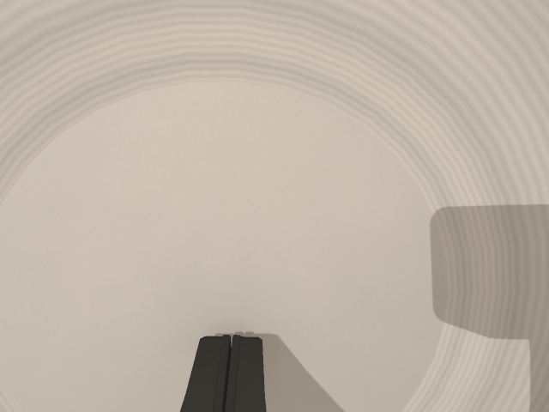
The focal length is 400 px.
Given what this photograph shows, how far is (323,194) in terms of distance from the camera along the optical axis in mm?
104

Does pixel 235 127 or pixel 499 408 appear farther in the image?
pixel 499 408

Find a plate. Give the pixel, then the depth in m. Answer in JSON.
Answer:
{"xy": [275, 202], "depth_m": 0.103}

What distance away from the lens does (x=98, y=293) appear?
10.5cm

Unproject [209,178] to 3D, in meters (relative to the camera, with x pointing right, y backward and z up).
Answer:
(-0.016, -0.100, 0.007)

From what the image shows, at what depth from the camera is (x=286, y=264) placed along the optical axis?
10.8 cm

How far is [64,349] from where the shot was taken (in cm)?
10.8

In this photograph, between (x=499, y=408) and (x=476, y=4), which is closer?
(x=476, y=4)

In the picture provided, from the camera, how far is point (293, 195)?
0.103 metres

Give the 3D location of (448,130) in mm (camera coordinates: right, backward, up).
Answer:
(43, -98, 19)

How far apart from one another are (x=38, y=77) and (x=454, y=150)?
99 mm

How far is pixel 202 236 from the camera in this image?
0.340 ft

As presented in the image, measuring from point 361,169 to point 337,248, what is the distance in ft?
0.073

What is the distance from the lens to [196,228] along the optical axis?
4.06 inches

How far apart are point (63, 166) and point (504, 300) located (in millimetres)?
122

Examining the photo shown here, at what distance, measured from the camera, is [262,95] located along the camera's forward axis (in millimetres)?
96
